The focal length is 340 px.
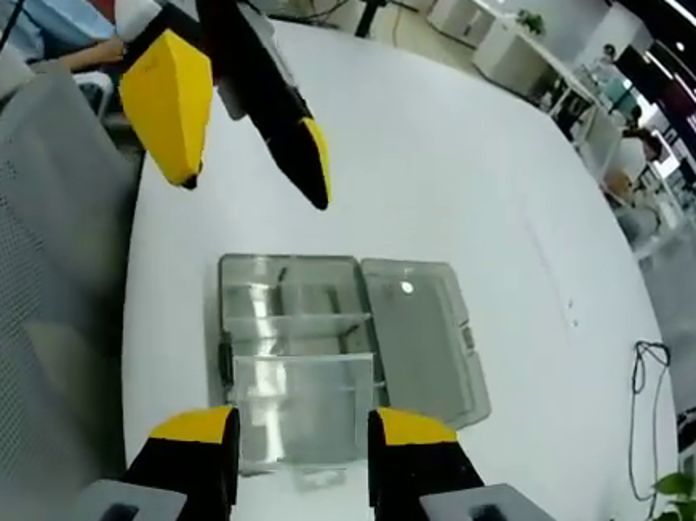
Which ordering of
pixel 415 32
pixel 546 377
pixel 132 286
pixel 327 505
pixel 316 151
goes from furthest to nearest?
pixel 415 32 → pixel 546 377 → pixel 132 286 → pixel 327 505 → pixel 316 151

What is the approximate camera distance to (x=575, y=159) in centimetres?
90.1

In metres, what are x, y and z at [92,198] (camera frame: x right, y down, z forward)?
(-0.221, -0.055, 0.230)

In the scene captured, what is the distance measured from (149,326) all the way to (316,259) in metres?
0.149

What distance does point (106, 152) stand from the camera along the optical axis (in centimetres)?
24.6

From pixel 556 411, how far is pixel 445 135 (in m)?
0.481

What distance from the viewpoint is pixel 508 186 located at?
1.859 feet

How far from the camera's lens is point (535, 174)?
2.152 feet

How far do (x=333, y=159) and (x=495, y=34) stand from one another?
3982mm

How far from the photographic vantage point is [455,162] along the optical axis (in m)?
0.528

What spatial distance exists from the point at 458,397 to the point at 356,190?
0.257 m

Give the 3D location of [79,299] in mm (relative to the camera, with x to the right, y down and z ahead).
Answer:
(-214, 32, 208)

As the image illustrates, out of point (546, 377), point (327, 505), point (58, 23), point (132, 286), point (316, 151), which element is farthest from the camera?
point (58, 23)

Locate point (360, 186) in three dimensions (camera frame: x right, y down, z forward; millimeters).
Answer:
(17, -91, 407)

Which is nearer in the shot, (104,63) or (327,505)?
(327,505)

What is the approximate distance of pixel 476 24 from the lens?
3611mm

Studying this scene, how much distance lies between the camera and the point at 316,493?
22.3 centimetres

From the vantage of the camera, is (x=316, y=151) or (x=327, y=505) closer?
(x=316, y=151)

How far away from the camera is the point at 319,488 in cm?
22.6

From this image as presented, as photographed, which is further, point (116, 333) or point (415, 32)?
point (415, 32)

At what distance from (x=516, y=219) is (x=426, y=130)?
0.214 meters

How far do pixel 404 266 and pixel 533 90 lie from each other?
14.583 ft

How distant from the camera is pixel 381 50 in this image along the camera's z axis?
27.09 inches
